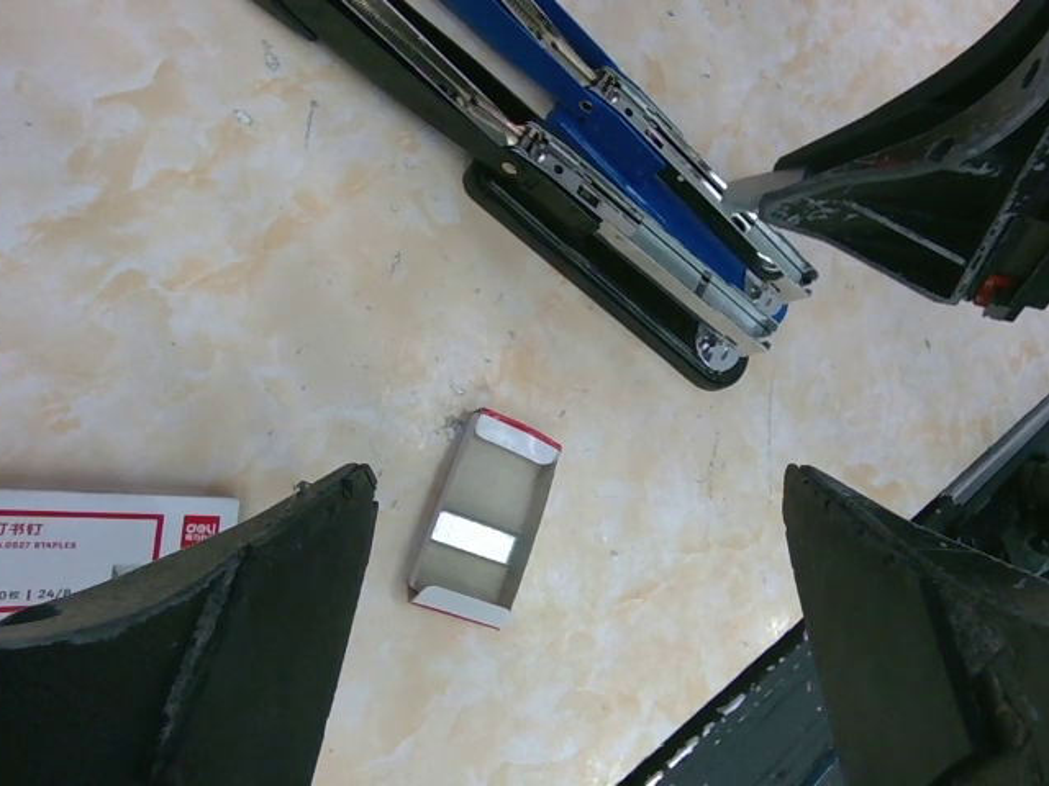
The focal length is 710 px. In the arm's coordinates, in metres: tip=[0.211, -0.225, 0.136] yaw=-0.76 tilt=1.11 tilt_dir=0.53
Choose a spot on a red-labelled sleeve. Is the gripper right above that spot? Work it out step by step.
Red-labelled sleeve: pixel (84, 549)
Where the gripper would land: (402, 495)
Gap right in the picture: about -0.093 m
Gap up in the picture: about -0.017 m
Picture right, in the arm's axes = (cos(yaw), sin(yaw)) = (cos(-0.76), sin(-0.76)) = (0.725, -0.689)
Picture up, in the arm's axes = (-sin(yaw), cos(yaw)) = (0.689, 0.725)
Move = gap right * picture right + gap up * picture up = -0.093 * (0.725, -0.689) + (-0.017) * (0.689, 0.725) = (-0.079, 0.052) m
Target = tip + move = (0.211, -0.225) + (-0.079, 0.052) = (0.132, -0.173) m
Distance to move = sqrt((-0.079)^2 + 0.052^2) = 0.095 m
Lined up (within 0.02 m)? 0.095 >= 0.02, so no
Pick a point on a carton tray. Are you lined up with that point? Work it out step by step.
Carton tray: pixel (481, 521)
Where the gripper would land: (402, 495)
Gap right in the picture: about 0.030 m
Gap up in the picture: about -0.009 m
Picture right, in the arm's axes = (cos(yaw), sin(yaw)) = (cos(-0.76), sin(-0.76)) = (0.725, -0.689)
Picture up, in the arm's axes = (-sin(yaw), cos(yaw)) = (0.689, 0.725)
Move = gap right * picture right + gap up * picture up = 0.030 * (0.725, -0.689) + (-0.009) * (0.689, 0.725) = (0.016, -0.027) m
Target = tip + move = (0.211, -0.225) + (0.016, -0.027) = (0.227, -0.252) m
Distance to move = sqrt(0.016^2 + (-0.027)^2) = 0.031 m
Lined up (within 0.02 m)? 0.031 >= 0.02, so no
